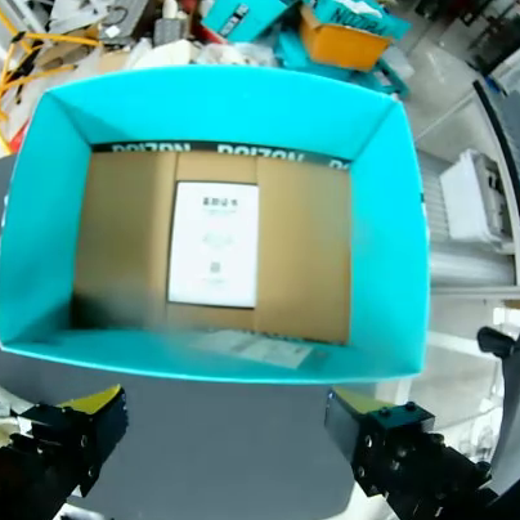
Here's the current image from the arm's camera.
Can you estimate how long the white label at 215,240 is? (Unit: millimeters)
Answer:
161 mm
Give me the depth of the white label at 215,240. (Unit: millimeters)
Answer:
345 mm
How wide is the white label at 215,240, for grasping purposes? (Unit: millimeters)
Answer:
111 mm
